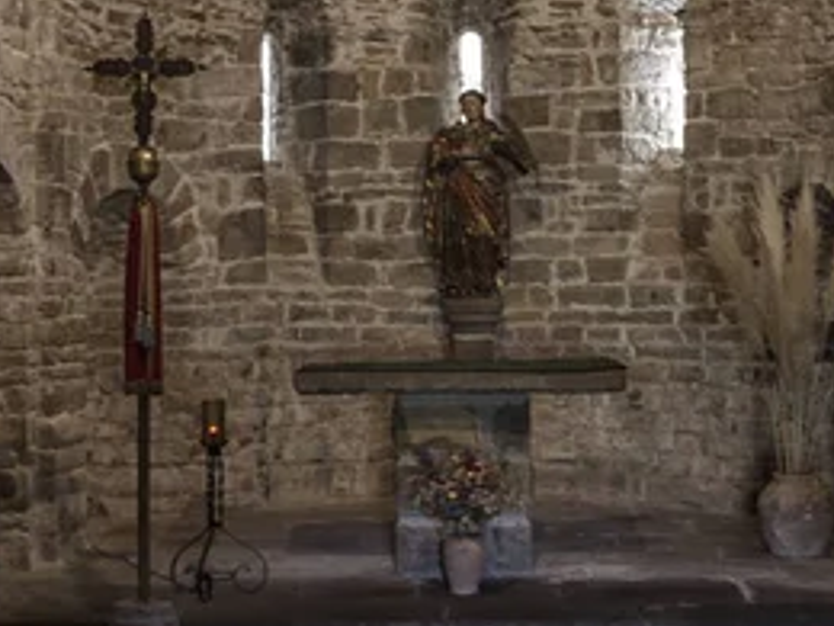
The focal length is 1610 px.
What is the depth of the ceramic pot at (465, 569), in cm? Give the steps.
Edge pixels: (462, 534), (462, 597)
Real size ≈ 26.9 cm
Apparent size = 597 − 534 = 63 px
Depth = focal length × real size ÷ apparent size = 1610 × 26.9 ÷ 63 = 687.4 cm
